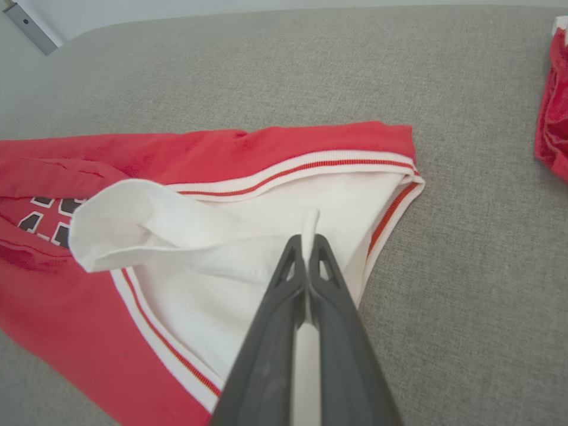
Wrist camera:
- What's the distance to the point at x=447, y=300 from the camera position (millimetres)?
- 123 mm.
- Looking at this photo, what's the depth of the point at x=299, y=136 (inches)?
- 6.7 in or so.
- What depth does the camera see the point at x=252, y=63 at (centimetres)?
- Somewhere near 26.2 cm.
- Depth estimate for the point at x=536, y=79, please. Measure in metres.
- 0.164 m, roughly.
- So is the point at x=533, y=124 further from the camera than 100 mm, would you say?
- yes
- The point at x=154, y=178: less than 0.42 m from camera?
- yes
